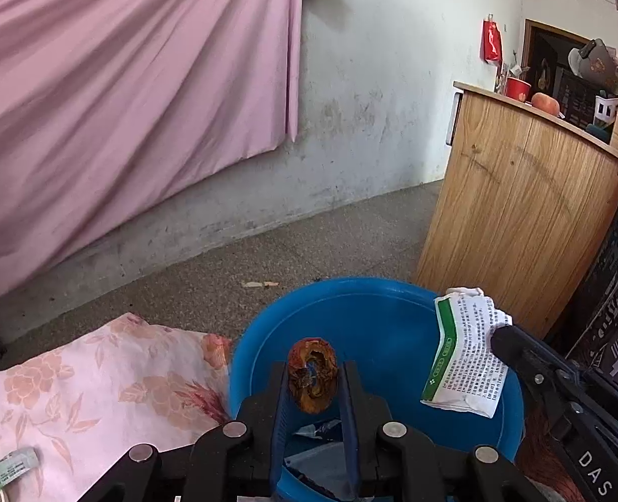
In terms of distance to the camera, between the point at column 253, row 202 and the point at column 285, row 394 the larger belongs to the point at column 253, row 202.
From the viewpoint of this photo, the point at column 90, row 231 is 75.5 cm away.
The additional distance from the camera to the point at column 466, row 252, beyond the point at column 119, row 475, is 62.8 cm.
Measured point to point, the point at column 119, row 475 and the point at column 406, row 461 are 6.8 cm apart.
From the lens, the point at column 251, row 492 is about 5.5 cm away.
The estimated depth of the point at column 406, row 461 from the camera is 5.6 cm.
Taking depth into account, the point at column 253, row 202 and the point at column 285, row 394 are 118.7 cm apart.
